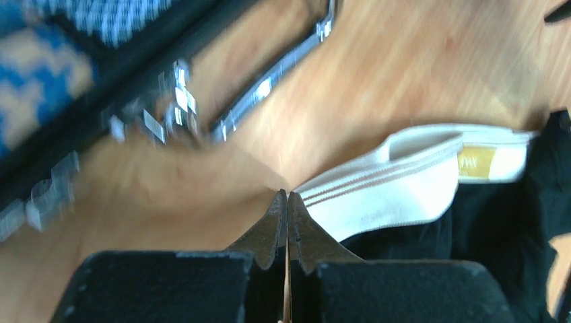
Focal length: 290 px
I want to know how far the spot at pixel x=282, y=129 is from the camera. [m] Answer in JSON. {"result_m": 0.153}
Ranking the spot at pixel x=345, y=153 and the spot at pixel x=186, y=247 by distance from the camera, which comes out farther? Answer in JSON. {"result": "spot at pixel x=345, y=153"}
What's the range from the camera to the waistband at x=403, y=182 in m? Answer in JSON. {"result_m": 0.170}
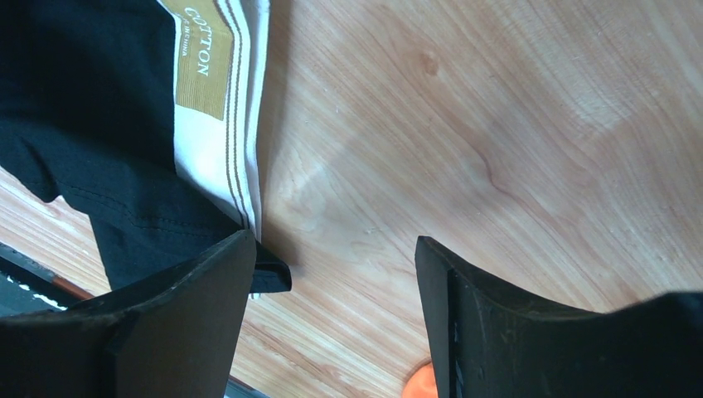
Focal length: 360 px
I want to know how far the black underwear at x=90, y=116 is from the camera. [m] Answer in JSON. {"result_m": 0.148}
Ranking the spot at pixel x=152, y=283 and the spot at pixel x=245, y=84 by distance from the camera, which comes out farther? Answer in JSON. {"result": "spot at pixel x=245, y=84"}
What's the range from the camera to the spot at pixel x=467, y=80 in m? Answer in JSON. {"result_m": 0.133}
